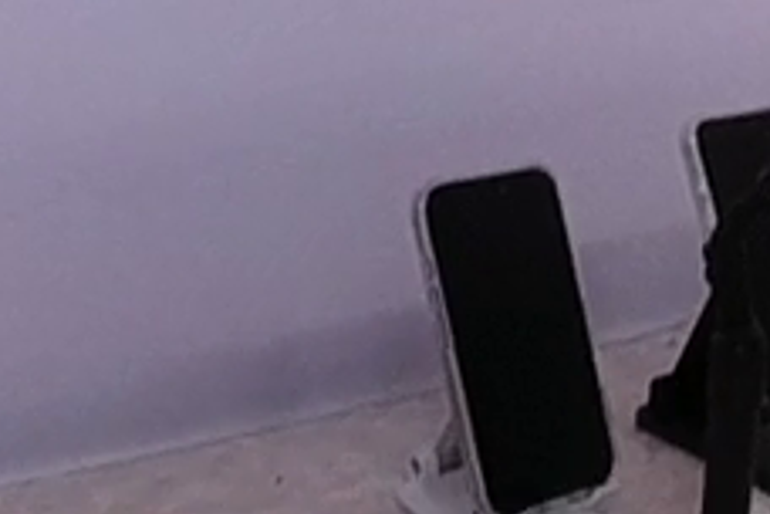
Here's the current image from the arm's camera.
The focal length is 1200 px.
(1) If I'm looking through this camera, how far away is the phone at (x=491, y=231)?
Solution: Around 514 millimetres.
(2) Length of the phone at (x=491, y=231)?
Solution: Around 146 millimetres.
